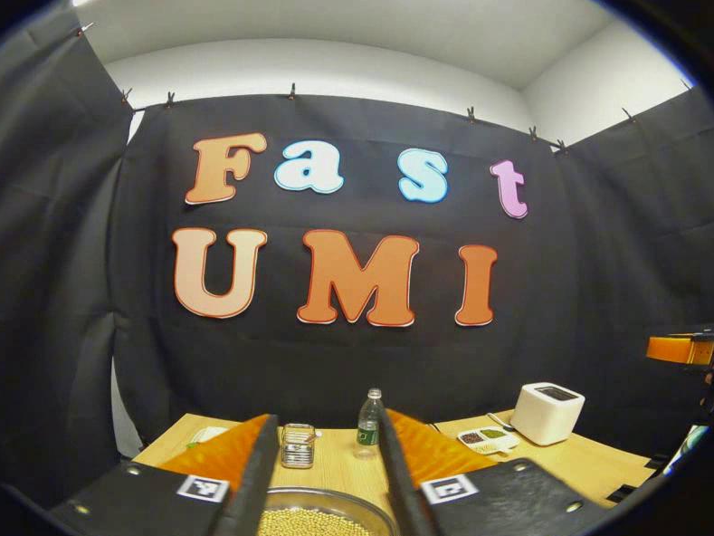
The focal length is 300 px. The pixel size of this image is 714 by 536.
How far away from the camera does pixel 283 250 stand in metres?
0.883

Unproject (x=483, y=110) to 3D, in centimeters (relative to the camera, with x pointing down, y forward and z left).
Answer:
(-102.3, 132.4, -76.4)

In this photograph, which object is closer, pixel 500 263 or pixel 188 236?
pixel 188 236

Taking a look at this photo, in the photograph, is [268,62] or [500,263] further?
[268,62]

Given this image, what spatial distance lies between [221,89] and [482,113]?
1.440 meters

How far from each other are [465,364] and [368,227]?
642 mm

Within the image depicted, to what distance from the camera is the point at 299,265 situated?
2.916ft

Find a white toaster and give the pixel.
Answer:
(549, 412)

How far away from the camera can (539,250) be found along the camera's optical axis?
3.332ft

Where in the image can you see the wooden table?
[587, 465]

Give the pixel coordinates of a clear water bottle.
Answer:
(369, 420)

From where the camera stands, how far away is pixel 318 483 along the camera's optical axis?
47.2 centimetres

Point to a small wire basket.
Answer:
[297, 444]

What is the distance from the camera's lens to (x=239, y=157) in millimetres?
869

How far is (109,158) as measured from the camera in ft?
2.395

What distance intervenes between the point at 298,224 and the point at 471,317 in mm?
686

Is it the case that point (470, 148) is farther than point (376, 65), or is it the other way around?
point (376, 65)

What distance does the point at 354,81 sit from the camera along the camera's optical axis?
1.231 m

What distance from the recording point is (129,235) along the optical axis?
0.788 metres

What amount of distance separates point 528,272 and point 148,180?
4.888 feet

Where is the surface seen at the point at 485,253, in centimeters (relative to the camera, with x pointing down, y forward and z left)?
(-6.1, 97.0, -46.4)
